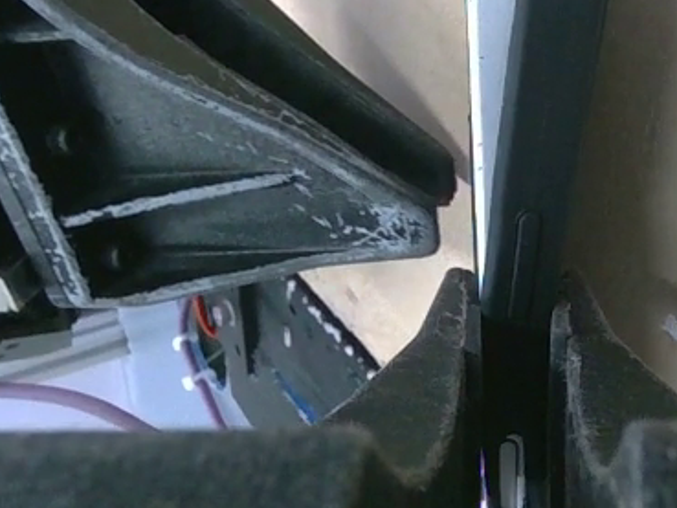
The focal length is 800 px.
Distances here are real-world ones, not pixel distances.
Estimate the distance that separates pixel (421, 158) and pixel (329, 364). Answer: about 16.1 cm
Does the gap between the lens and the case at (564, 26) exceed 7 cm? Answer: yes
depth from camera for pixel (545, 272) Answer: about 11.2 cm
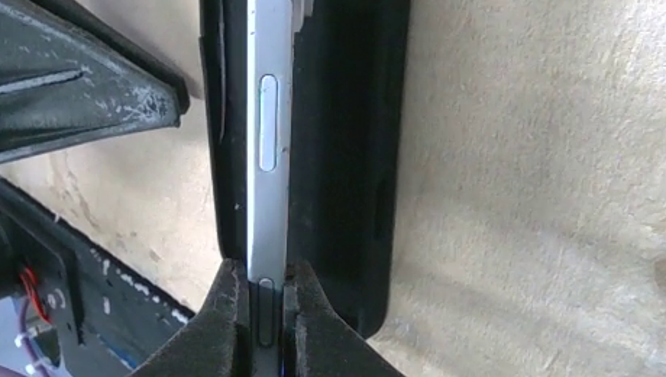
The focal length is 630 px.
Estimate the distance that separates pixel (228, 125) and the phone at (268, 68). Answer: about 12.1 cm
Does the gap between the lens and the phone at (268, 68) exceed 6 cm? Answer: yes
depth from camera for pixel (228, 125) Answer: about 22.1 cm
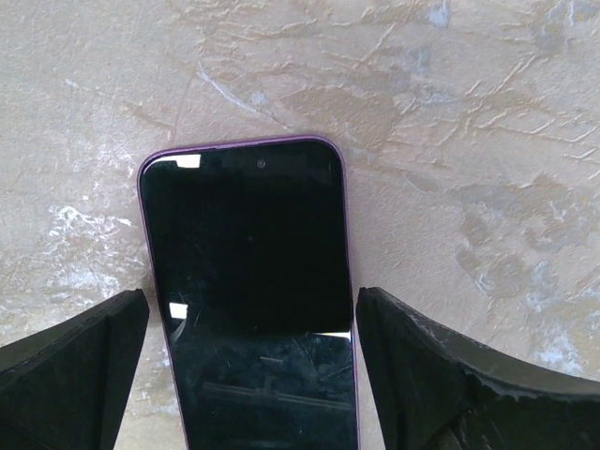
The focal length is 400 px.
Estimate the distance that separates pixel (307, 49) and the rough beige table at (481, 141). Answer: about 7.2 cm
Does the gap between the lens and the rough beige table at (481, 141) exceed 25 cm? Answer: no
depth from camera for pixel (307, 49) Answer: about 13.9 cm
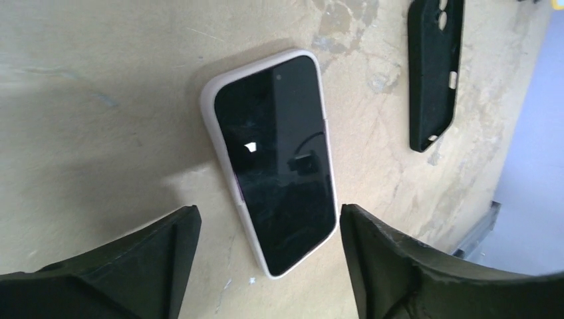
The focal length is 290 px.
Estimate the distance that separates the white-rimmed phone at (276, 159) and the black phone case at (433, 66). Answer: about 19.9 cm
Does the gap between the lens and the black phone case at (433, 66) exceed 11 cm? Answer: yes
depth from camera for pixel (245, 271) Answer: about 20.3 cm
